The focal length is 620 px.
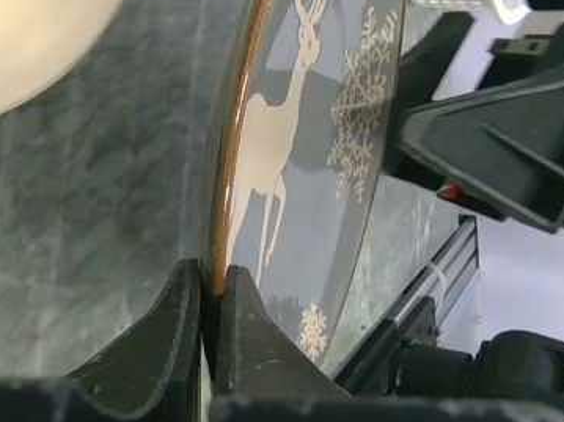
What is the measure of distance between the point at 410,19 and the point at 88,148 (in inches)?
15.69

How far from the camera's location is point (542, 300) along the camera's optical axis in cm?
78.8

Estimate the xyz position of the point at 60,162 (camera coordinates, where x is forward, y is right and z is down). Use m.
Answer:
(0.246, -0.091, -0.020)

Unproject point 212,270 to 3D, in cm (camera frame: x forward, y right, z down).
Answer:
(12.5, -1.4, 1.2)

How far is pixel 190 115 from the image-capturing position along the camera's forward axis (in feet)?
1.029

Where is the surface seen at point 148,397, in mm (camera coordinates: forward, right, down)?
(70, -15, 21)

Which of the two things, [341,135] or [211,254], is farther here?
[341,135]

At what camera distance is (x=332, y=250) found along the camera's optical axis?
0.915ft

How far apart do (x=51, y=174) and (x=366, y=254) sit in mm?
322

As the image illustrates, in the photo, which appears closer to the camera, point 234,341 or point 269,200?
point 234,341

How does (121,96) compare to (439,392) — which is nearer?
(121,96)

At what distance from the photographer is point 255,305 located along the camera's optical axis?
0.114 m

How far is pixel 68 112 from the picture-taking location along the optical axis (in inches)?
9.76

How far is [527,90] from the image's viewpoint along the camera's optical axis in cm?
24.8

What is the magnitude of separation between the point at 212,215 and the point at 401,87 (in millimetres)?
235

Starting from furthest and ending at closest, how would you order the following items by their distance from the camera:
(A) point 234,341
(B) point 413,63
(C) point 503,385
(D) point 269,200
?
(C) point 503,385 → (B) point 413,63 → (D) point 269,200 → (A) point 234,341

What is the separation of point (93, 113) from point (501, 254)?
25.70 inches

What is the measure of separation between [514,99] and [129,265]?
0.180 meters

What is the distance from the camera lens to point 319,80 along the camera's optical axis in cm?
21.7

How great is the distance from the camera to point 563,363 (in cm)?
48.9

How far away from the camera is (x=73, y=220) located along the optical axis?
25.4 centimetres

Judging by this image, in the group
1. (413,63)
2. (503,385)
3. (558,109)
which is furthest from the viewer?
(503,385)
